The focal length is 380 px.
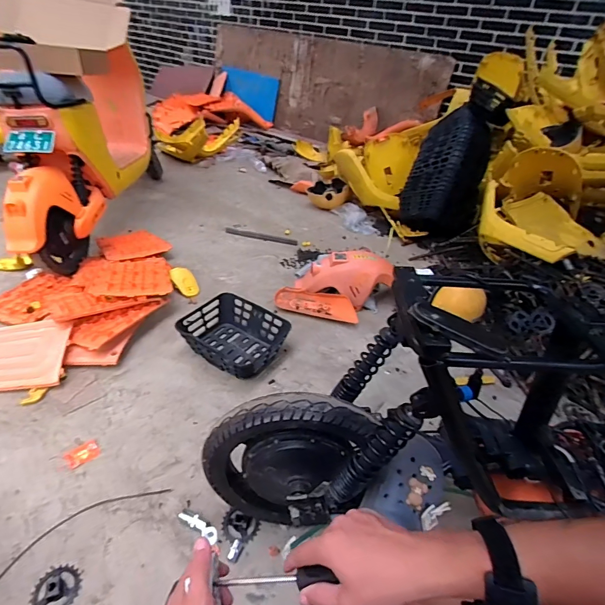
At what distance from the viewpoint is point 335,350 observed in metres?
1.368

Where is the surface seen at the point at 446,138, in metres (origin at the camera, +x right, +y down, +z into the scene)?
(0.800, -0.908, 2.086)

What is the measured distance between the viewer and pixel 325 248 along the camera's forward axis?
203.9 centimetres

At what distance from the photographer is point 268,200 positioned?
7.954 feet

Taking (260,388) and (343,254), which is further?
(343,254)

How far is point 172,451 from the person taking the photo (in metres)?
1.001

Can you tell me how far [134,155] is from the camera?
2.073 m

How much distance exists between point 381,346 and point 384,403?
554 mm

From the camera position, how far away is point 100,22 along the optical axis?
5.063 ft

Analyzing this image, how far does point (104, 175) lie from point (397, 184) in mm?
1684

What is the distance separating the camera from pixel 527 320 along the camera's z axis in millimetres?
1505

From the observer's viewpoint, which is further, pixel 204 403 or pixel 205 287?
pixel 205 287

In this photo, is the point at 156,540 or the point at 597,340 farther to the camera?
the point at 156,540

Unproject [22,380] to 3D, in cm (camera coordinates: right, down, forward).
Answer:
(-82.5, 23.1, 111.1)

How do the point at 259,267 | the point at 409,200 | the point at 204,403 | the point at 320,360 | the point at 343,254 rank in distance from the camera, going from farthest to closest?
the point at 409,200 → the point at 259,267 → the point at 343,254 → the point at 320,360 → the point at 204,403

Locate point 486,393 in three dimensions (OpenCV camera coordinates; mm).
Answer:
(619, 306, 1269)

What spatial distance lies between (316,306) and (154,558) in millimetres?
1000

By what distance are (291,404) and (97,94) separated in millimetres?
1973

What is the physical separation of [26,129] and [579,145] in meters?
2.586

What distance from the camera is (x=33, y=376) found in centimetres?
112.0

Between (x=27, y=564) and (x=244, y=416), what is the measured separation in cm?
57.1

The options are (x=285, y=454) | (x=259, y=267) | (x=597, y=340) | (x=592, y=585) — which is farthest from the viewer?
(x=259, y=267)

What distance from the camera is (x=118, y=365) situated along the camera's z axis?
3.968 feet
